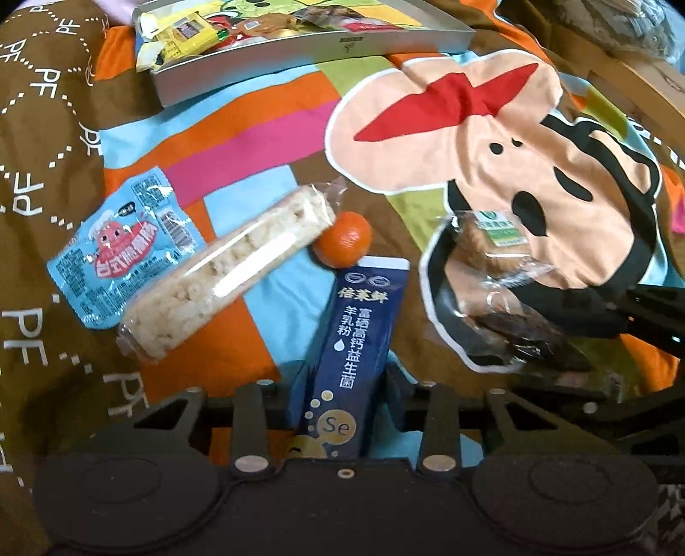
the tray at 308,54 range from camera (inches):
8
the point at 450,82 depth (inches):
9
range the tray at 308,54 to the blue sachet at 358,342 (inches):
9
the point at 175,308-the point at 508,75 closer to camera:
point at 175,308
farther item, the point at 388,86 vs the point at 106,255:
point at 388,86
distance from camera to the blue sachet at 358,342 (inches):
6
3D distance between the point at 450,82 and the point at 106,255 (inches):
12
